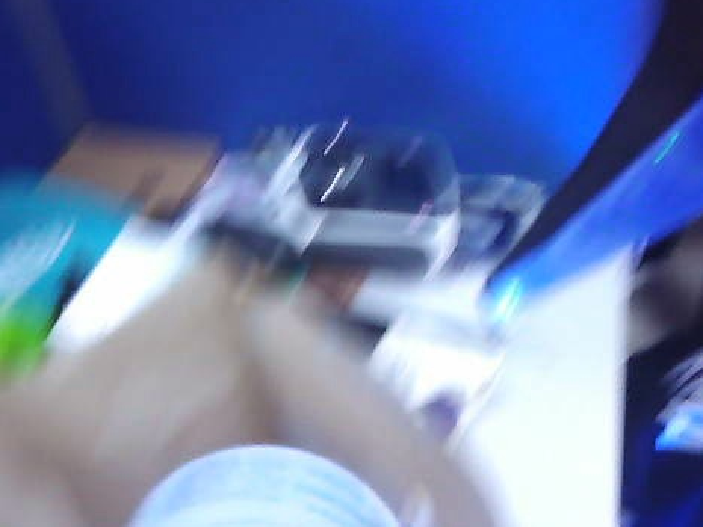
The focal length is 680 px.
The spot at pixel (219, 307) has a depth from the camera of 0.266 metres.
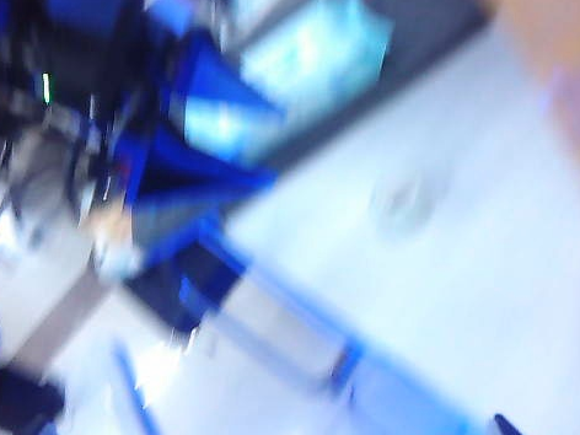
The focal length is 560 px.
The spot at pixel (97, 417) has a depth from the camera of 0.502 metres.
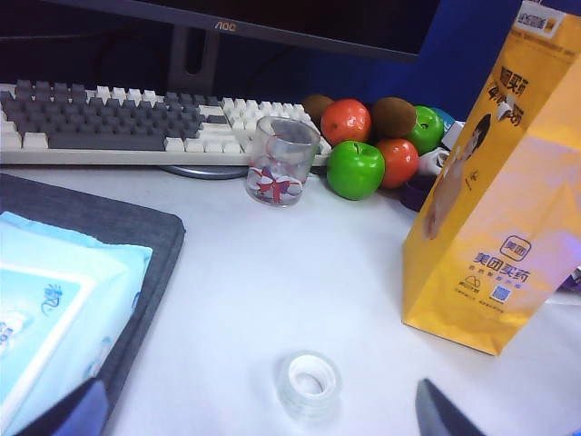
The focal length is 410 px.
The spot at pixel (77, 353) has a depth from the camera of 0.225 metres.
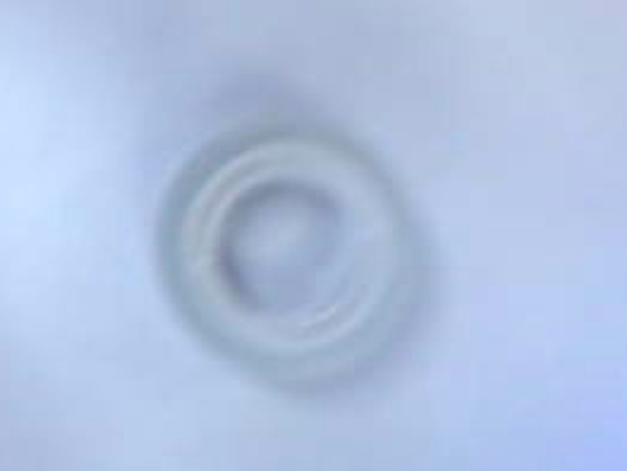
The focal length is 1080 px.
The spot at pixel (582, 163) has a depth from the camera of 0.214 metres.
